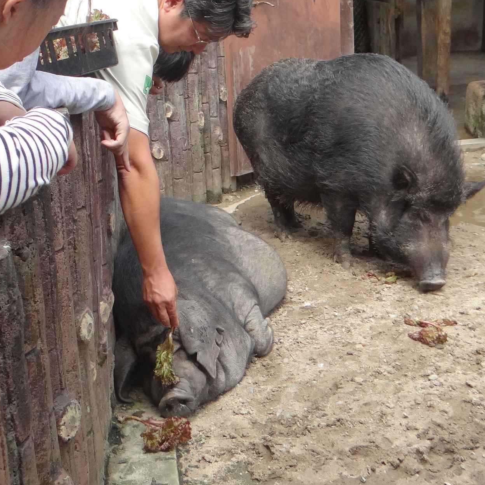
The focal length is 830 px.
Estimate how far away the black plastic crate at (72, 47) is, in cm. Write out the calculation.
Edges: (36, 65), (116, 51)
Real size ≈ 26.5 cm
Size in pixels = √((116 - 36)² + (65 - 51)²) = 81 px
Distance from the camera = focal length × real size / size in pixels = 830 × 26.5 / 81 = 271.5 cm
